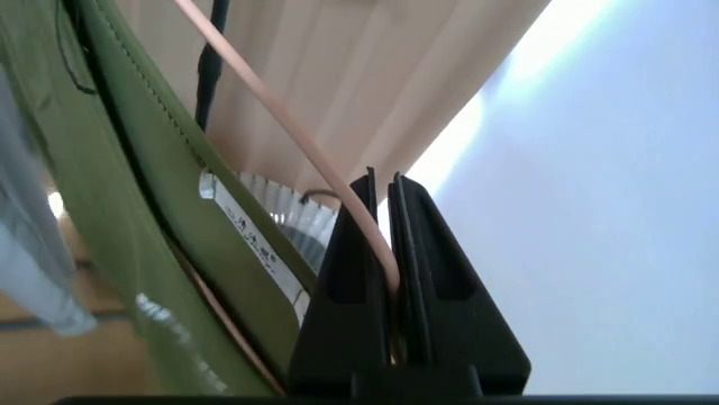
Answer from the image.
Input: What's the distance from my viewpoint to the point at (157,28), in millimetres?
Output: The point at (157,28) lies at roughly 780 mm from the camera.
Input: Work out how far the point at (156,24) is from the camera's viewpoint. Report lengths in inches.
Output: The camera sees the point at (156,24) at a depth of 30.3 in.
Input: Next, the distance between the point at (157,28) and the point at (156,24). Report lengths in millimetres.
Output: As the crow flies, the point at (157,28) to the point at (156,24) is 12 mm.
